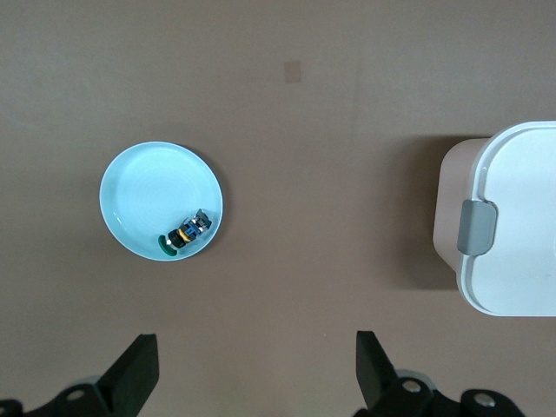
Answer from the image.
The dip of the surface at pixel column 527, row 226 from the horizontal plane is 1°.
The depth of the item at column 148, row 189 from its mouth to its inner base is 1.7 cm.
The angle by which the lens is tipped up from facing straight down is 14°.
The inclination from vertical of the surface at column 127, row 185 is 86°.
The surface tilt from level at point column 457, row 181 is 78°.
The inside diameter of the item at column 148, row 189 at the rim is 17.6 cm.
